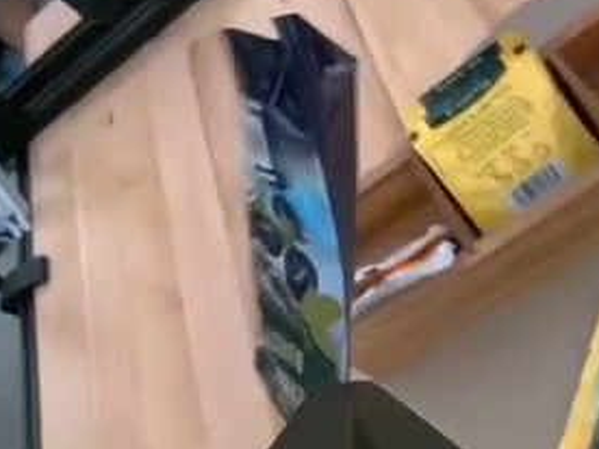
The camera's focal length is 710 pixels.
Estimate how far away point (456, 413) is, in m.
0.34
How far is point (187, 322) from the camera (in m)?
0.47
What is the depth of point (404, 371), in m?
0.36
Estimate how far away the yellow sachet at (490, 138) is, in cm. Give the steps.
Real size ≈ 6.5 cm
Opposite edges: (439, 174), (561, 91)
Size in pixels = √((561 − 439)² + (174 − 91)²) = 148 px
Depth = focal length × real size ÷ size in pixels = 710 × 6.5 ÷ 148 = 31.2 cm
